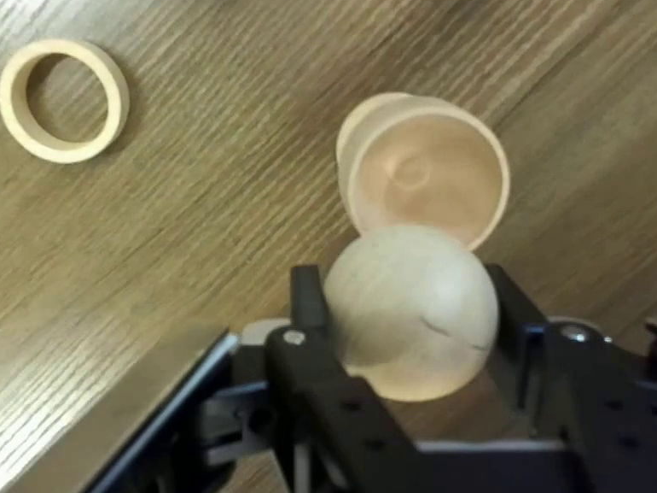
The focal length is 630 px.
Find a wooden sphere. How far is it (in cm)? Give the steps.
Pixel: (411, 310)
Opposite edges: (396, 225), (432, 400)
Size in the image = √((432 - 396)² + (400 - 225)²) = 179 px
Real size ≈ 4.2 cm
Depth = focal length · real size / size in the image = 630 · 4.2 / 179 = 14.8 cm
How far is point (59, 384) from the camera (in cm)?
26.3
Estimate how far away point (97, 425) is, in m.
0.10
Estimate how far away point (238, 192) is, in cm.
23.7
